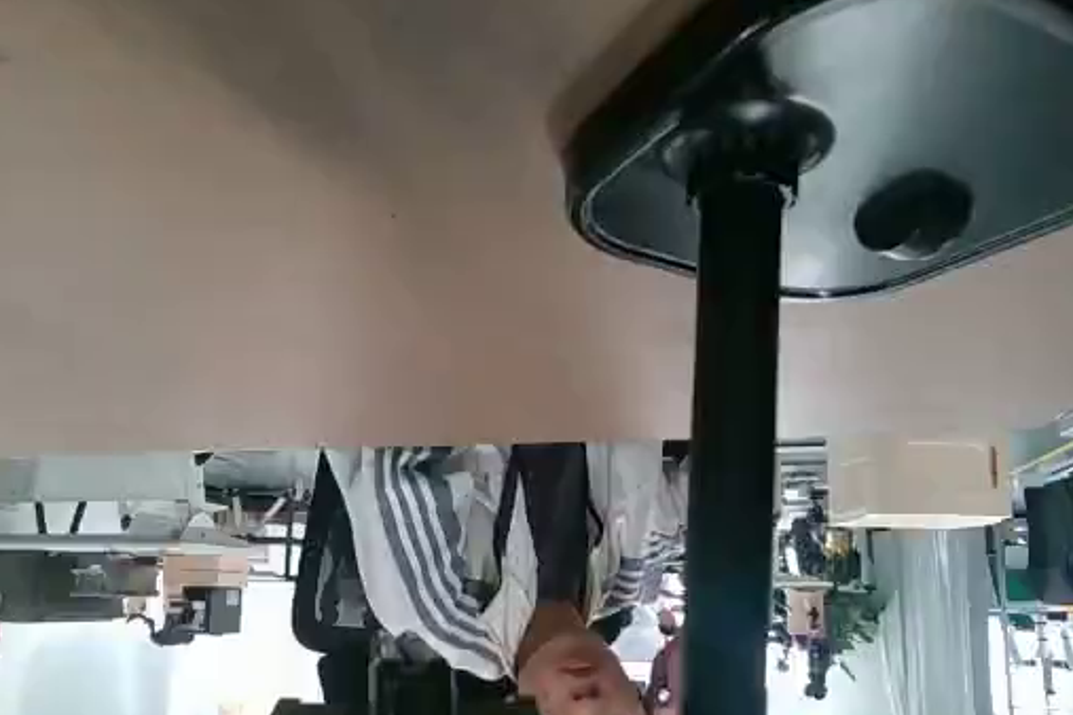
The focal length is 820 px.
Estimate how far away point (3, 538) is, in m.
2.962
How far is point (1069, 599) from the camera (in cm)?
444.4
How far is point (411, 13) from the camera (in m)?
0.172
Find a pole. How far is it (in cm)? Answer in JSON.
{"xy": [731, 544], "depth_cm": 18.4}
